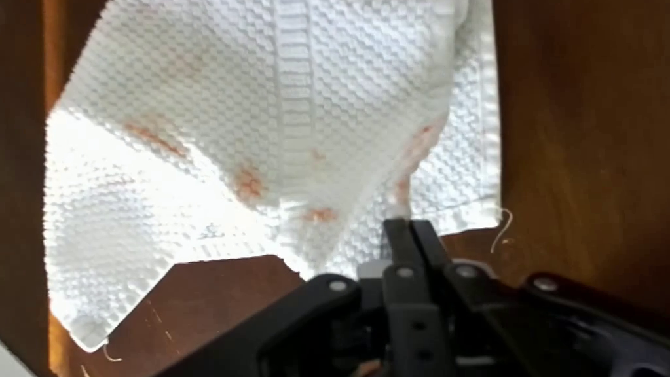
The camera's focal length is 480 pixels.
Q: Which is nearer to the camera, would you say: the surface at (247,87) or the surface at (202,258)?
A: The surface at (247,87) is the nearer one.
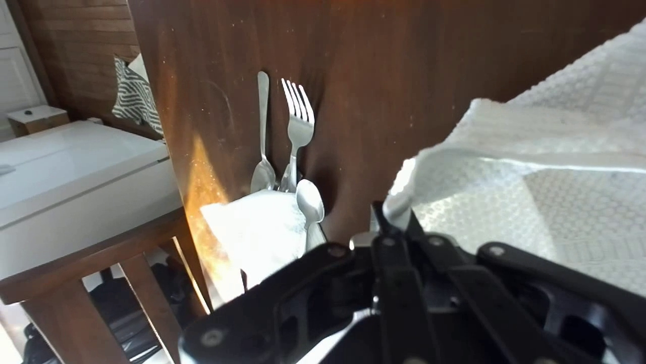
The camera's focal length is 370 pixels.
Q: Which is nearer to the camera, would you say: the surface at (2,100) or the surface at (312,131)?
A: The surface at (312,131) is the nearer one.
